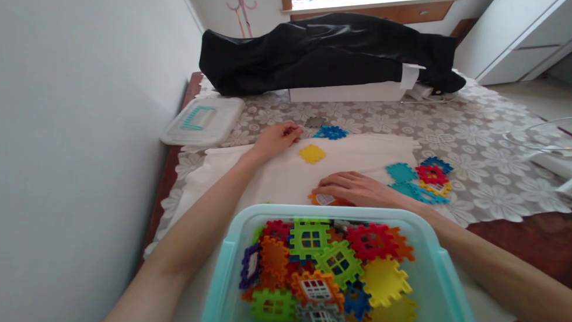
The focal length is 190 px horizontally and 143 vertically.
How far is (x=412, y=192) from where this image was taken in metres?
0.37

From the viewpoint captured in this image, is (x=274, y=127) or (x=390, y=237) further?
(x=274, y=127)

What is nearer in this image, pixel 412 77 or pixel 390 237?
pixel 390 237

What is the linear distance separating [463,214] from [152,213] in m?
0.60

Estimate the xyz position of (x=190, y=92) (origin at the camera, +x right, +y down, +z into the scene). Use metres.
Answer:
(-0.341, -0.325, 0.645)

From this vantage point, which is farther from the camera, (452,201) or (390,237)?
(452,201)

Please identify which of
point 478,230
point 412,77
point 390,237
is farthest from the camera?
point 412,77

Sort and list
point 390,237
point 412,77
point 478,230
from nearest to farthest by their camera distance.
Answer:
point 390,237
point 478,230
point 412,77

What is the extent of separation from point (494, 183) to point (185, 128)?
29.96 inches

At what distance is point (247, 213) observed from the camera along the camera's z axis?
249 mm

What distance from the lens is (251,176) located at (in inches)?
15.31

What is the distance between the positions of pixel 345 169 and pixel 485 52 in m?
2.40

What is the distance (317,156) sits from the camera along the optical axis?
43.0 cm

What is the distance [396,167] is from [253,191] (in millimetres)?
316

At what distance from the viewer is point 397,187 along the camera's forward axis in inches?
14.97

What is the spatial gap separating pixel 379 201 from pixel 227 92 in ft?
1.86

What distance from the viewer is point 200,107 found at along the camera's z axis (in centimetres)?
56.0

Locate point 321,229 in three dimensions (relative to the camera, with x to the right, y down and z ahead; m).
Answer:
(0.050, 0.122, 0.274)

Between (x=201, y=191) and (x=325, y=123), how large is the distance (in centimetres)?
36.1

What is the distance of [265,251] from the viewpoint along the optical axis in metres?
0.29

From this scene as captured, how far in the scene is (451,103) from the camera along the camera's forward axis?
0.50m

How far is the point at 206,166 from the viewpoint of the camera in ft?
1.43

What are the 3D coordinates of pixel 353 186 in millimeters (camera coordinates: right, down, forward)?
(118, 56, 326)
